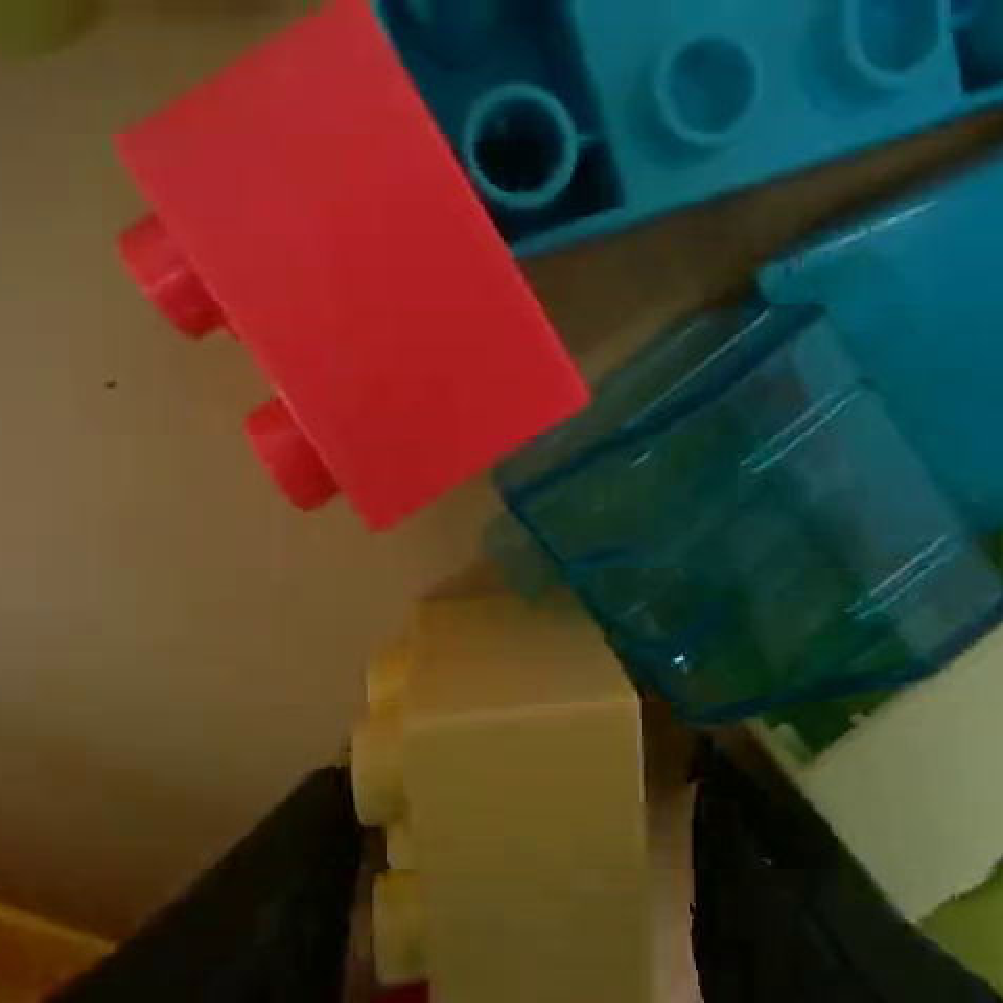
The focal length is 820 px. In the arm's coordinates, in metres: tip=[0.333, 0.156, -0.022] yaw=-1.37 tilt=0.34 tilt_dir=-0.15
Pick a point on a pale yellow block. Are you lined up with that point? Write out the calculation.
Pale yellow block: pixel (523, 838)
Where the gripper would land: (525, 805)
Offset right in the image ≈ -0.005 m
Offset up in the image ≈ 0.012 m (measured in the arm's xy plane; from this camera angle, the point appears below the landing spot)
Image right, in the arm's axes = (cos(yaw), sin(yaw)) = (cos(-1.37), sin(-1.37)) = (0.199, -0.980)
Image up, in the arm's axes = (-sin(yaw), cos(yaw)) = (0.980, 0.199)
Move = offset right × image right + offset up × image up = -0.005 × (0.199, -0.980) + 0.012 × (0.980, 0.199) = (0.011, 0.007) m
Target = tip + move = (0.333, 0.156) + (0.011, 0.007) = (0.344, 0.163) m
Distance to move = √(0.011² + 0.007²) = 0.013 m
Lined up (within 0.02 m)? 0.013 < 0.02, so yes
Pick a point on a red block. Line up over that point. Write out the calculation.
Red block: pixel (358, 251)
Where the gripper would land: (525, 805)
Offset right in the image ≈ -0.015 m
Offset up in the image ≈ 0.056 m
Image right, in the arm's axes = (cos(yaw), sin(yaw)) = (cos(-1.37), sin(-1.37)) = (0.199, -0.980)
Image up, in the arm's axes = (-sin(yaw), cos(yaw)) = (0.980, 0.199)
Move = offset right × image right + offset up × image up = -0.015 × (0.199, -0.980) + 0.056 × (0.980, 0.199) = (0.052, 0.026) m
Target = tip + move = (0.333, 0.156) + (0.052, 0.026) = (0.385, 0.182) m
Distance to move = √(0.052² + 0.026²) = 0.058 m
Already lined up (within 0.02 m)? 0.058 ≥ 0.02, so no
